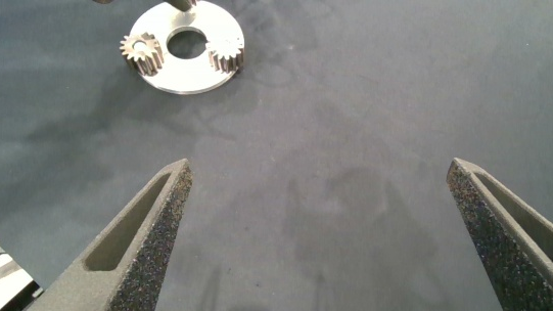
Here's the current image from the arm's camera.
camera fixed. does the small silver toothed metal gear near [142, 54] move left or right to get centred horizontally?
right

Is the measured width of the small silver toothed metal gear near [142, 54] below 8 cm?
yes

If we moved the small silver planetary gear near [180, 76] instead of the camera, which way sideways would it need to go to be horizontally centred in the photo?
right

